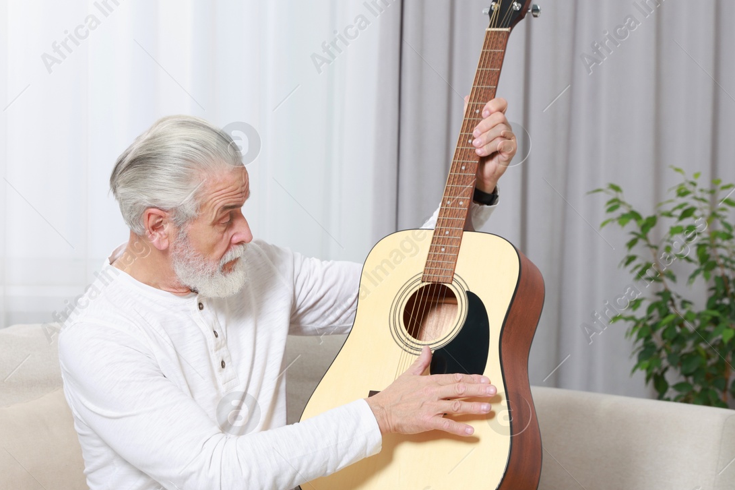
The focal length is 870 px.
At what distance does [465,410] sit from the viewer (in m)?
1.12

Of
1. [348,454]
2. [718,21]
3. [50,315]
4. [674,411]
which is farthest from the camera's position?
[718,21]

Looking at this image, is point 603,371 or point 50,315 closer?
point 50,315

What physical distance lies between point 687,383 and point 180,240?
1.68m

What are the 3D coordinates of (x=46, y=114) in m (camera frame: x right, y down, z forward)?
(-0.74, -0.30, 2.02)

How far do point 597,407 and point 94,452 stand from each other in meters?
1.07

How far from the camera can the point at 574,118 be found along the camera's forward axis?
274cm

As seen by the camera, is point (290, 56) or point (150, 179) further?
point (290, 56)

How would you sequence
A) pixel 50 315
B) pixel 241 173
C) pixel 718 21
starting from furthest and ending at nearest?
pixel 718 21 > pixel 50 315 > pixel 241 173

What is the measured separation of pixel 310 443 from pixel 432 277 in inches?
13.4

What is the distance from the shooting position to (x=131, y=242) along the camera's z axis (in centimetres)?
135

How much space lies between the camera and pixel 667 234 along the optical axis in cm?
281

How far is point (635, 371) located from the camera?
8.19ft

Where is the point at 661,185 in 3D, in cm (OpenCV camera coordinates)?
(97, -20, 286)

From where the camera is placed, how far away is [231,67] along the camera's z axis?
2283 mm

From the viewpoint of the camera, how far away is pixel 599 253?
8.91ft

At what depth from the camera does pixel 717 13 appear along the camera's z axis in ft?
9.72

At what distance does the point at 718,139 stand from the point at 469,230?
1931 millimetres

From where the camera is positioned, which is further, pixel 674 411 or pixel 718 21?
pixel 718 21

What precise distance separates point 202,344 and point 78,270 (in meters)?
0.90

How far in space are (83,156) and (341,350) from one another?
3.39 ft

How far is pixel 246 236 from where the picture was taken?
1.29 m

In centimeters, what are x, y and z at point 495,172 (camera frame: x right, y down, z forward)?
(21, -12, 142)
